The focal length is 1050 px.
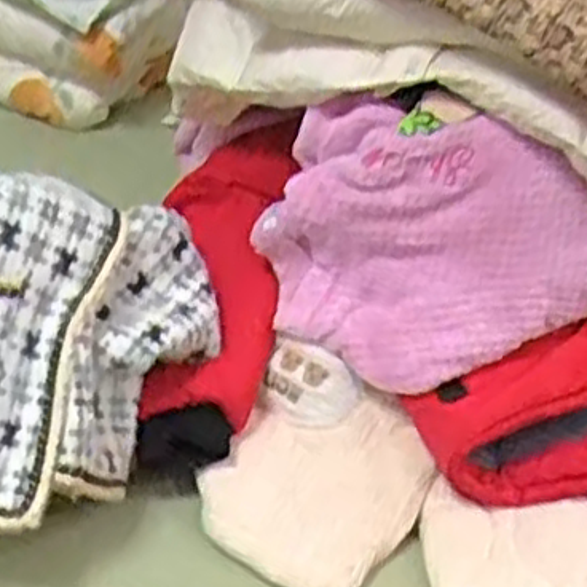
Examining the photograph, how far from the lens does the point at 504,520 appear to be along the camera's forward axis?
864mm

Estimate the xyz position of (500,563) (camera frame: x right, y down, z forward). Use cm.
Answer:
(16.8, 22.0, 84.5)

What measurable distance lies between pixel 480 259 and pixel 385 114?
14.9 cm

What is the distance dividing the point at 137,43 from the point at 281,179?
1.679ft

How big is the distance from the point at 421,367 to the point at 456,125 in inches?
8.23

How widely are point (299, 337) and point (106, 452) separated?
0.199m

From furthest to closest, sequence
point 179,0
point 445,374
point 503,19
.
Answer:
point 179,0 → point 445,374 → point 503,19

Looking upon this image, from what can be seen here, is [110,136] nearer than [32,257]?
No

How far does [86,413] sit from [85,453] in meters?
0.031

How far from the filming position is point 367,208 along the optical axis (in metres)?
0.873

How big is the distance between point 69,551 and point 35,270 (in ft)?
0.759

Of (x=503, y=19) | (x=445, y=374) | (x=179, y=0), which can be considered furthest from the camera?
(x=179, y=0)

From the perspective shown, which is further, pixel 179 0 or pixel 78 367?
pixel 179 0

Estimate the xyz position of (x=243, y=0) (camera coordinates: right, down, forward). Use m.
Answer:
(-0.046, -0.268, 0.959)

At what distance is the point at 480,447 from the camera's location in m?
0.879

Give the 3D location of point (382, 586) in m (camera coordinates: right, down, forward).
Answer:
(0.071, 0.232, 0.831)

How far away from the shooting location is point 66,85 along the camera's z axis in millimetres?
1358

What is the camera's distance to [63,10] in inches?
50.93

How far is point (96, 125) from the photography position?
4.624 feet

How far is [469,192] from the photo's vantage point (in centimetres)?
87.0

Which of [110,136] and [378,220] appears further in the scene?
[110,136]

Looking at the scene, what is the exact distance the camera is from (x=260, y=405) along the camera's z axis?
3.062 ft

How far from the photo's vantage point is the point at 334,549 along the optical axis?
2.889 feet
